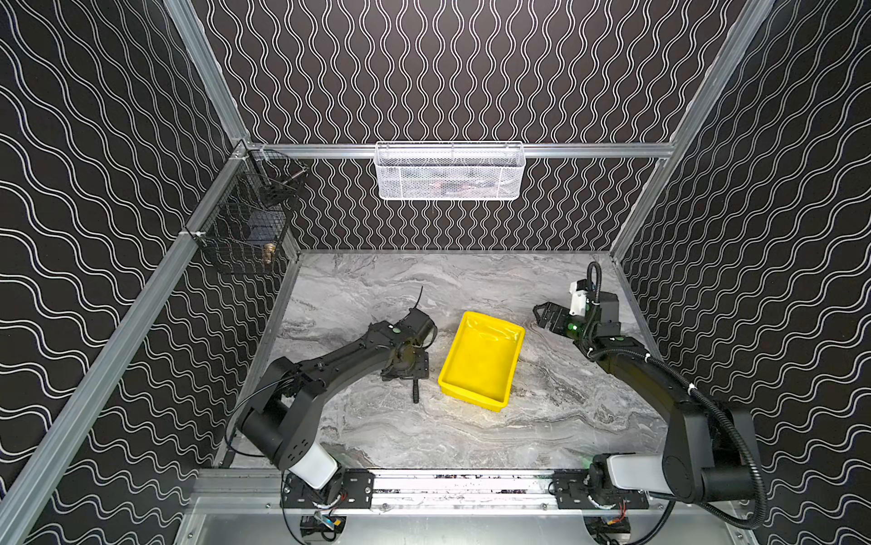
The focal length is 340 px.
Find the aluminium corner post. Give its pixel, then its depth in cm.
(668, 167), 97.2 cm
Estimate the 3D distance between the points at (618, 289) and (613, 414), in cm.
43.9
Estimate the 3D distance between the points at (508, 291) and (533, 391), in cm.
34.0
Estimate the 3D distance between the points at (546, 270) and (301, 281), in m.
0.846
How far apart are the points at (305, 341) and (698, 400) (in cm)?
92.9
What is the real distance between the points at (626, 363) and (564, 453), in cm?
34.6
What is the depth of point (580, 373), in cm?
94.1
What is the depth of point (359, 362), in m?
0.550
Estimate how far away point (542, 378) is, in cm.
93.5
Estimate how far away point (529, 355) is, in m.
0.975
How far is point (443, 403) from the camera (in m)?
0.889
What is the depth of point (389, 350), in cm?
60.6
